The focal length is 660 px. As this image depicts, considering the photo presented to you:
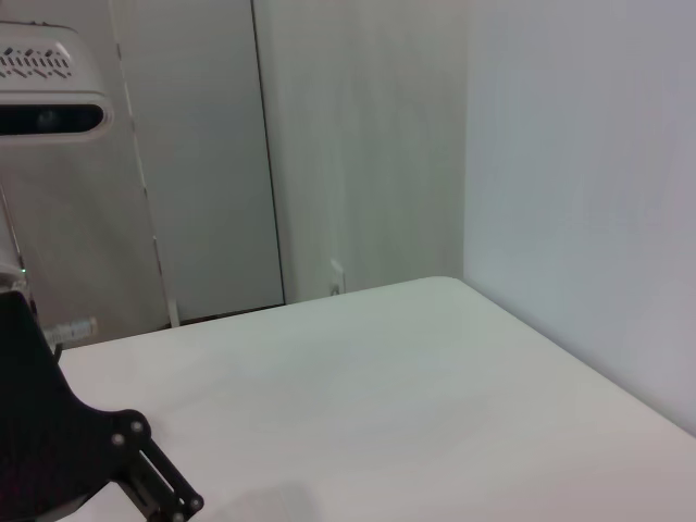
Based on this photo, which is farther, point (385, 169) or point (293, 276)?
point (293, 276)

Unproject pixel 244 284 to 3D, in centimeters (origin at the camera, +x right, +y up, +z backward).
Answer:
(-37.8, -7.3, -223.9)

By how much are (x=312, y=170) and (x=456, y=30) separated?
0.81 m

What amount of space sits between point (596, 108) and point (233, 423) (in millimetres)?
388

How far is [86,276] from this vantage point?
2.07 metres

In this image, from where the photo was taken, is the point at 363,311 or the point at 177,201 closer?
the point at 363,311

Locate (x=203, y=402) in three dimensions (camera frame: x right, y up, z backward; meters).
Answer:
(-0.129, -0.119, -0.563)

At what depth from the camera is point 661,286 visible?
50.4 cm

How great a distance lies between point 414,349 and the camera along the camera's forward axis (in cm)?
63.6

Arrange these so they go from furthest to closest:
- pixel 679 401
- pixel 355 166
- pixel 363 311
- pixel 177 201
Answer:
pixel 177 201
pixel 355 166
pixel 363 311
pixel 679 401

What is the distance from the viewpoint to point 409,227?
1.24 metres

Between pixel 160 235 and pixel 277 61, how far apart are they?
0.67m

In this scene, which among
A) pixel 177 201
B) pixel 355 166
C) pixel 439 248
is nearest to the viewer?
pixel 439 248

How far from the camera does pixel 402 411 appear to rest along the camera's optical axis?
54.2cm

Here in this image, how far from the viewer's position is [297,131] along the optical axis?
1.80 meters

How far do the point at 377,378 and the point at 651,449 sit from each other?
0.22 m

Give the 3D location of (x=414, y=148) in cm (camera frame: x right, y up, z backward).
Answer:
(10.6, 20.3, -116.9)

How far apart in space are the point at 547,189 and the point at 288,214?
1.50 meters

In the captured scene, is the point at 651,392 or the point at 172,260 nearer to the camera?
the point at 651,392

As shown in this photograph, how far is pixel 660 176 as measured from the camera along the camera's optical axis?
48.7 centimetres

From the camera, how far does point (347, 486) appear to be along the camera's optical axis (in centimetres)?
46.1

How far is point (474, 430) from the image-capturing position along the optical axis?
516 mm

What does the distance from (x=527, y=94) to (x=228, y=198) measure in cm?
161.2
